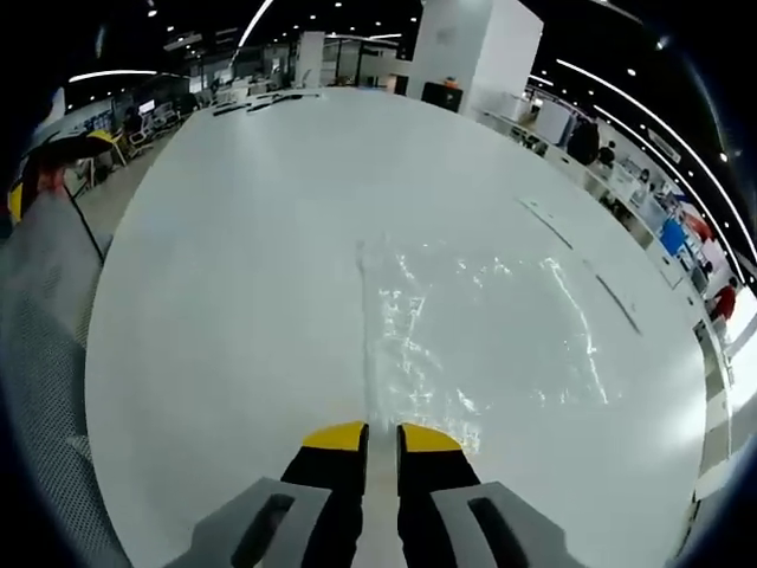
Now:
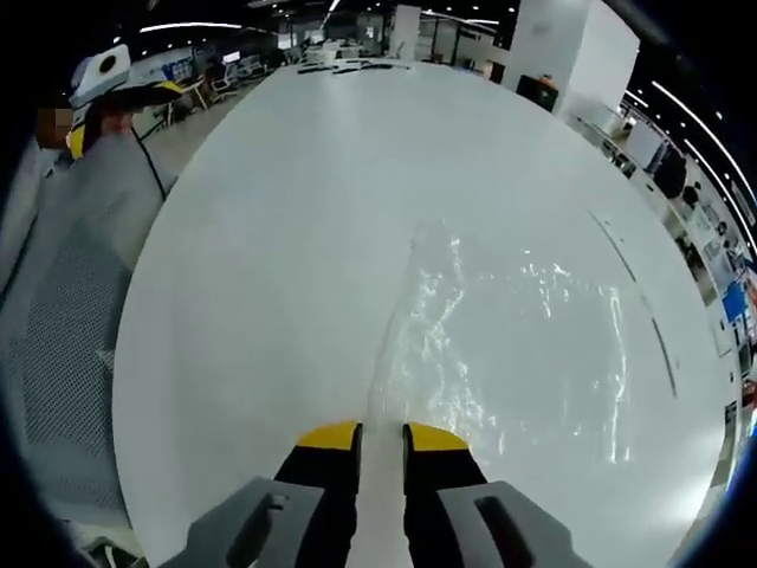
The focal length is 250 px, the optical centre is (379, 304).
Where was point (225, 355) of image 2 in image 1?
[210, 417]
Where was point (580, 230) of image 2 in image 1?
[510, 217]
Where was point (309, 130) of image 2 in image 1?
[235, 171]
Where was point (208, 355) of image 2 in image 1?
[193, 421]
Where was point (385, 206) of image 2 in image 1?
[327, 235]
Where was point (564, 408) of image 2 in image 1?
[542, 376]
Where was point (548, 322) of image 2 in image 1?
[504, 306]
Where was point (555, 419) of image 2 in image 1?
[537, 387]
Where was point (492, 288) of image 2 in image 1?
[446, 289]
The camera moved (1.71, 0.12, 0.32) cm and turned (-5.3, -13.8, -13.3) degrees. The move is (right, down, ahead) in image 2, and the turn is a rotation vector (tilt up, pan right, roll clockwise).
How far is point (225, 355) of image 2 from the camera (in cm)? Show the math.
Match in image 1: (210, 417)
Lens distortion: too large to triangulate
Estimated depth ≈ 13.3 cm
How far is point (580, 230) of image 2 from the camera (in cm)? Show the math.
Match in image 1: (510, 217)
Lens distortion: too large to triangulate
Estimated depth ≈ 21.9 cm
